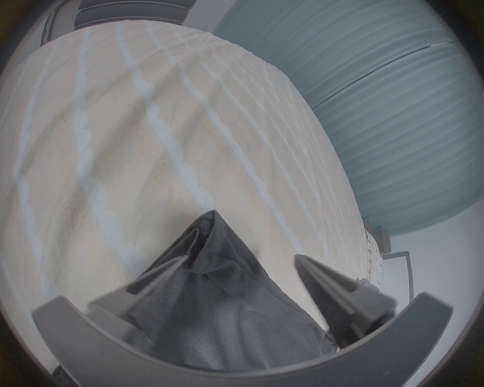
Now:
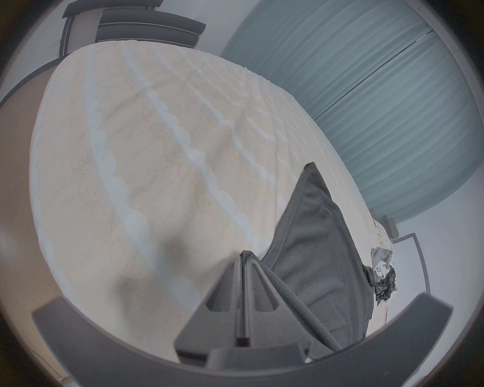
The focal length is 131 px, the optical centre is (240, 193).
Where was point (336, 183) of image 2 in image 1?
[319, 207]
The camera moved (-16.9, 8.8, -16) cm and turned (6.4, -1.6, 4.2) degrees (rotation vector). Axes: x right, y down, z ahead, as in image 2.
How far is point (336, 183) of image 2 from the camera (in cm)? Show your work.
Same point in image 1: (319, 207)
Lens distortion: too large to triangulate
Depth by eye ≈ 42.6 cm
